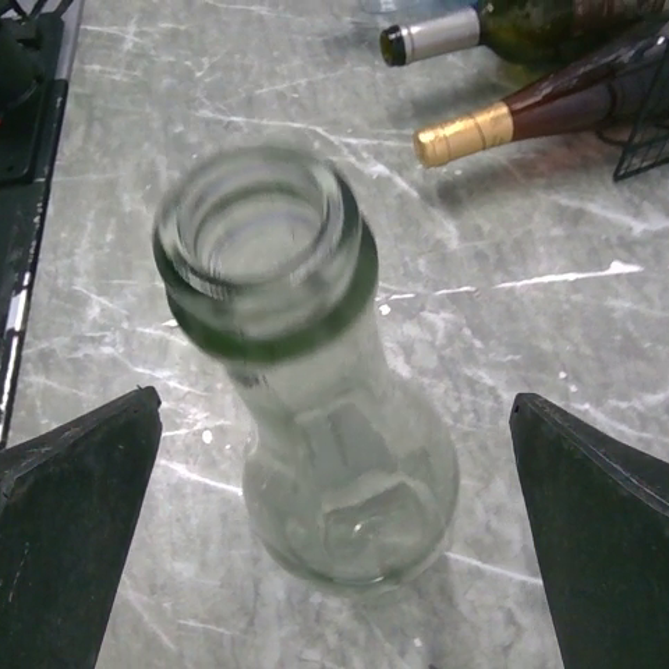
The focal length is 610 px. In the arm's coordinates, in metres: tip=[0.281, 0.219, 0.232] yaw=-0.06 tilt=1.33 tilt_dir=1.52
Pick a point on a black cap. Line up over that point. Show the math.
Black cap: at (390, 35)
Spot straight below the gripper: (371, 536)
Error right in the picture ≈ 0.020 m
Error up in the picture ≈ 0.335 m
Picture right, in the arm's axes = (cos(yaw), sin(yaw)) = (cos(-0.06), sin(-0.06)) = (0.998, -0.060)
Picture up, in the arm's axes = (-sin(yaw), cos(yaw)) = (0.060, 0.998)
Move = error right · picture right + error up · picture up = 0.020 · (0.998, -0.060) + 0.335 · (0.060, 0.998) = (0.040, 0.333) m
Goal = tip + move = (0.281, 0.219) + (0.040, 0.333) = (0.321, 0.552) m
Distance to move = √(0.040² + 0.333²) = 0.335 m
Already lined up (within 0.02 m)? 0.335 ≥ 0.02, so no
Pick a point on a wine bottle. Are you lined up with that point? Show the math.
Wine bottle: at (588, 96)
Spot straight below the gripper: (371, 536)
Error right in the picture ≈ 0.154 m
Error up in the picture ≈ 0.277 m
Picture right, in the arm's axes = (cos(yaw), sin(yaw)) = (cos(-0.06), sin(-0.06)) = (0.998, -0.060)
Picture up, in the arm's axes = (-sin(yaw), cos(yaw)) = (0.060, 0.998)
Move = error right · picture right + error up · picture up = 0.154 · (0.998, -0.060) + 0.277 · (0.060, 0.998) = (0.170, 0.267) m
Goal = tip + move = (0.281, 0.219) + (0.170, 0.267) = (0.451, 0.486) m
Distance to move = √(0.170² + 0.267²) = 0.317 m
Lined up (within 0.02 m)? 0.317 ≥ 0.02, so no
